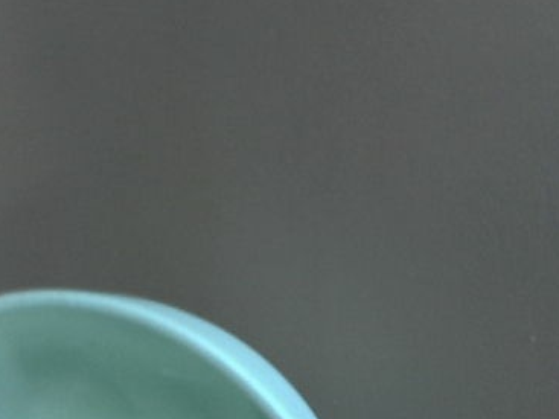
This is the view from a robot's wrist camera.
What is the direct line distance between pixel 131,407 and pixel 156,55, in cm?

Approximately 10.1 centimetres.

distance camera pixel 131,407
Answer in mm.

Pixel 131,407 sits about 198 millimetres away.

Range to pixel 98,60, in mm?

Depth: 211 millimetres.

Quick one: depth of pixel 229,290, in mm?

201 millimetres from the camera.

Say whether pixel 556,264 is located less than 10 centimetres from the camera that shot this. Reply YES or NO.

NO

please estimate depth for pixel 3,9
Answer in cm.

21.9 centimetres, roughly.

